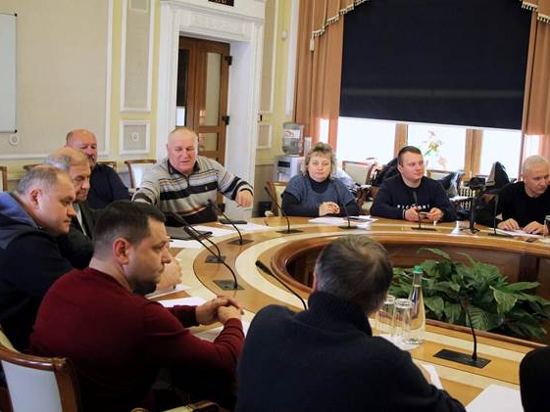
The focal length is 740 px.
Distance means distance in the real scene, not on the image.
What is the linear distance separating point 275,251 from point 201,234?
0.38 metres

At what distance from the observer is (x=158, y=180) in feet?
15.0

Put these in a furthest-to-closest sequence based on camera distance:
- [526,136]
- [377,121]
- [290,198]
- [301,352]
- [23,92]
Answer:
[377,121]
[526,136]
[23,92]
[290,198]
[301,352]

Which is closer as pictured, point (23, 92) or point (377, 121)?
point (23, 92)

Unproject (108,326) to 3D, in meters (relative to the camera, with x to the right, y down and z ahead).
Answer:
(-0.42, 0.31, 1.87)

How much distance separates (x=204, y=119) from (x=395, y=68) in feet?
7.49

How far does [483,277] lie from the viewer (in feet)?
10.5

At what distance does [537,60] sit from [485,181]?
4.39ft

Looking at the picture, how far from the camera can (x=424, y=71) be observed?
8.25 meters

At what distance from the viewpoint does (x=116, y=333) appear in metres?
1.87

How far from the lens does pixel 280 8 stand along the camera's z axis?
860 centimetres

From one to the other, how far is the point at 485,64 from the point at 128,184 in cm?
391

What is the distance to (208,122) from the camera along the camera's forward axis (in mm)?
8143

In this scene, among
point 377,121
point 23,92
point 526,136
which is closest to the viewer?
point 23,92

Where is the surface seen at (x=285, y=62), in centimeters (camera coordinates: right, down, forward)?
(13, -172, 884)

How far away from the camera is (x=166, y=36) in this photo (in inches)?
279

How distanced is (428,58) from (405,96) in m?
0.50

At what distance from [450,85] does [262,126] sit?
7.15ft

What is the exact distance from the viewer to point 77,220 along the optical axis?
137 inches

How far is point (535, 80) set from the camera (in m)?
7.29

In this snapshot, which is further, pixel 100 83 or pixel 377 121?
pixel 377 121

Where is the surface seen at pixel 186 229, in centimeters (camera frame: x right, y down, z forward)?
(-40, 11, 335)
